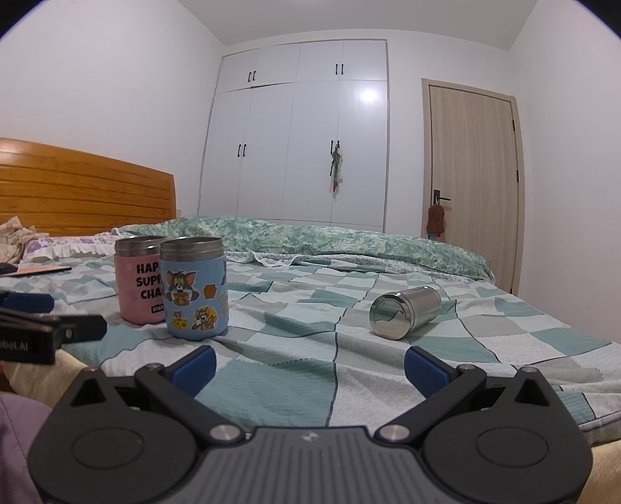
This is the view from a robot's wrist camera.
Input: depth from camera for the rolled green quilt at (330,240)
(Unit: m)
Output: 1.177 metres
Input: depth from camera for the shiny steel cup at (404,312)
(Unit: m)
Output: 0.356 metres
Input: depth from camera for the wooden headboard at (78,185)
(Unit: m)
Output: 1.197 metres
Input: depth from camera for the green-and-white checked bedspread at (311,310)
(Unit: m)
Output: 0.479 metres
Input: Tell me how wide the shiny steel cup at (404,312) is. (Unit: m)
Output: 0.056 metres
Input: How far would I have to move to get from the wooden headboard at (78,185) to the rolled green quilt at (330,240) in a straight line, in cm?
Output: 148.6 centimetres
